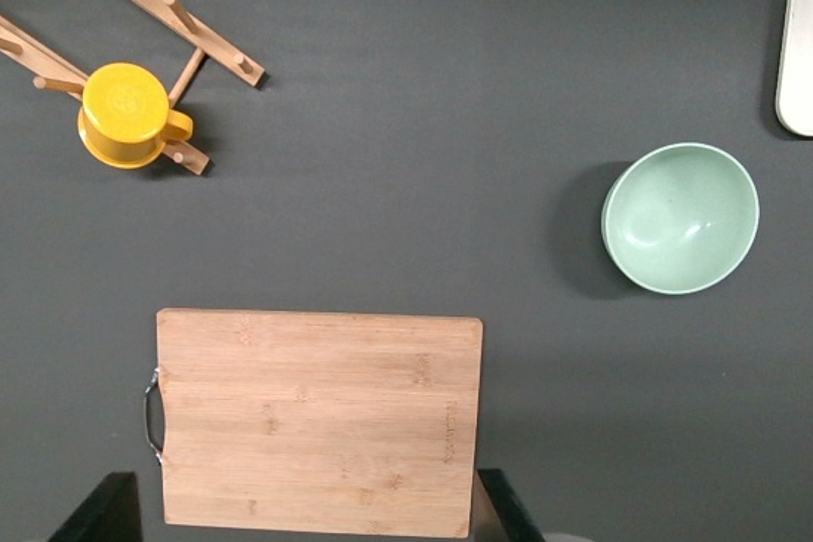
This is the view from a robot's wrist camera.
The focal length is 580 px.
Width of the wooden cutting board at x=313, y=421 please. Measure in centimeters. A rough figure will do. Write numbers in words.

thirty-two centimetres

